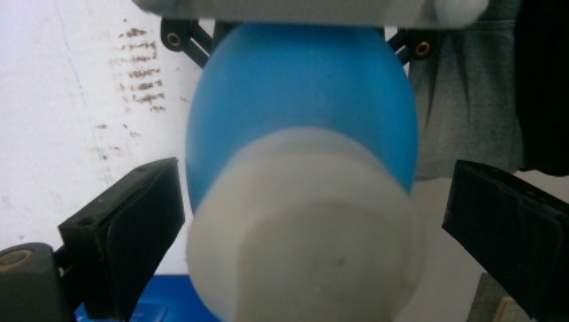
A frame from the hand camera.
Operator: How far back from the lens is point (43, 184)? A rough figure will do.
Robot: Point (43, 184) sits about 30 centimeters away.
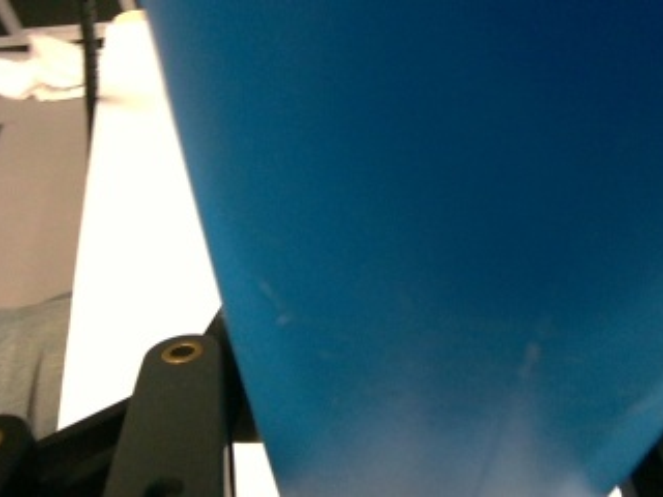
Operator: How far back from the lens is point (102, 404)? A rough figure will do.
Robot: Point (102, 404) sits about 23 centimeters away.
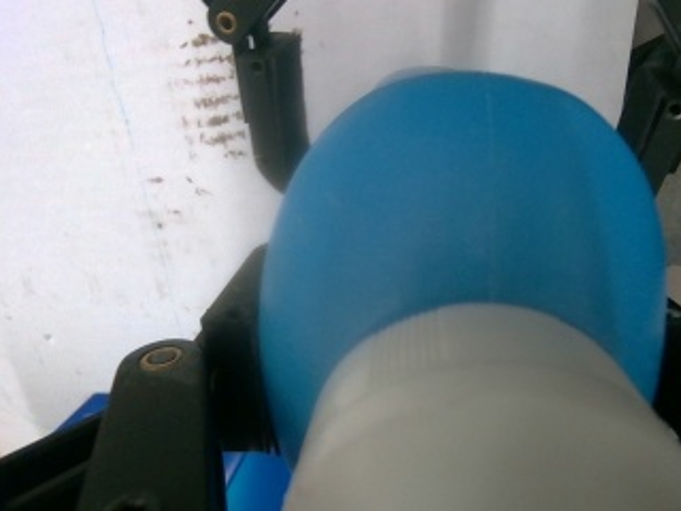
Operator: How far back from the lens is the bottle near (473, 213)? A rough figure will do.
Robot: The bottle near (473, 213) sits about 8 centimeters away.
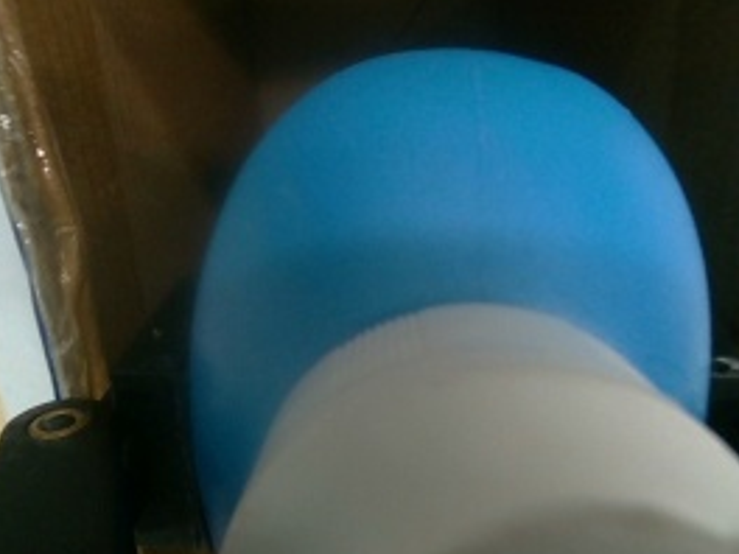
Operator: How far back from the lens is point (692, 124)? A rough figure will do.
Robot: Point (692, 124) sits about 9 centimeters away.
